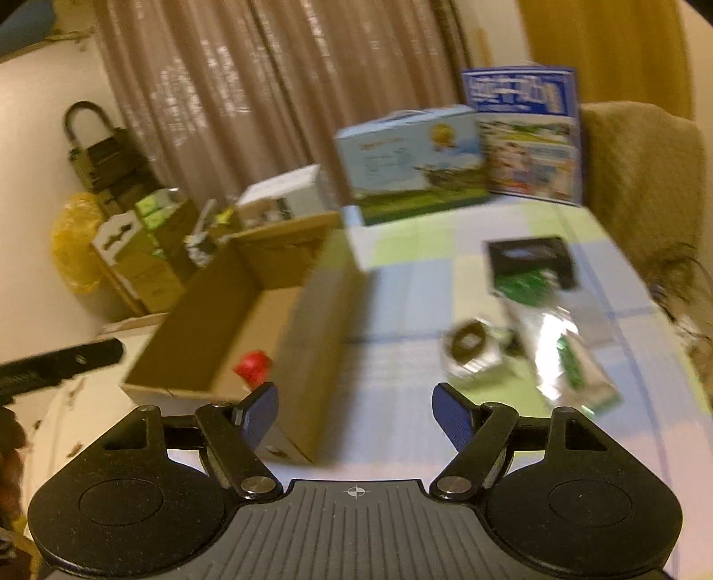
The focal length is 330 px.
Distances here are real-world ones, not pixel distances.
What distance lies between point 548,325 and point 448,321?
0.145 metres

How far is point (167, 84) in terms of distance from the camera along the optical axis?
1.281 metres

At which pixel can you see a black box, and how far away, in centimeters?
(530, 261), 40.1 centimeters

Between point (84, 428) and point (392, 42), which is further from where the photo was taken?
point (392, 42)

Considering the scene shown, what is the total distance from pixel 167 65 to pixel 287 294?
1.659 metres

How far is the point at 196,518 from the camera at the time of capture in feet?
0.145

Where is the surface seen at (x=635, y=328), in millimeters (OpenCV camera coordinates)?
(355, 24, 312)

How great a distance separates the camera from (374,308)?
494 mm

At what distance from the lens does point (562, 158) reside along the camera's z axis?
495mm

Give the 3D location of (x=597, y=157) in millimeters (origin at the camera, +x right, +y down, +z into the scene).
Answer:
(527, -329, 528)

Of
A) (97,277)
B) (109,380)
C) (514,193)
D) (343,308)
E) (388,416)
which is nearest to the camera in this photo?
(388,416)

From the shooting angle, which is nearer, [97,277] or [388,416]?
[388,416]

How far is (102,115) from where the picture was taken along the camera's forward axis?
133.8 cm

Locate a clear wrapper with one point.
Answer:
(472, 346)

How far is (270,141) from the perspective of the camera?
150.3cm

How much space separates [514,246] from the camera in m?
0.433

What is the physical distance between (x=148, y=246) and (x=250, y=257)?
0.968m

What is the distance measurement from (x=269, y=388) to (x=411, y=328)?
1.118ft

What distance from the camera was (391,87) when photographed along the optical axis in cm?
124.5
